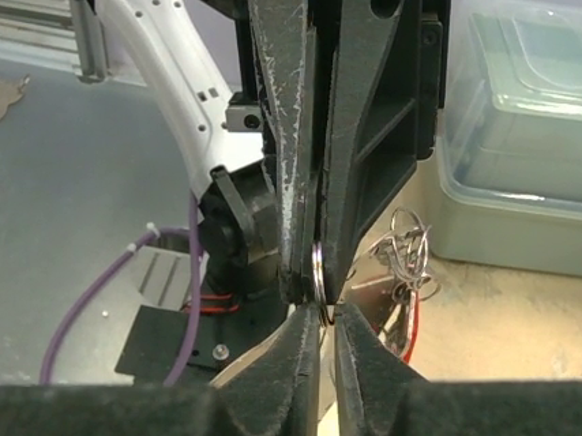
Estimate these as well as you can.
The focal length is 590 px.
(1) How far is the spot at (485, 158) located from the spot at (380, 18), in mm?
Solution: 382 mm
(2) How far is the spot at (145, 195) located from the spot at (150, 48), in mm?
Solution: 205 mm
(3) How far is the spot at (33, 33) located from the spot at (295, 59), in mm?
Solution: 777 mm
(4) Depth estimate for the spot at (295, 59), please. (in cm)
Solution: 15.5 cm
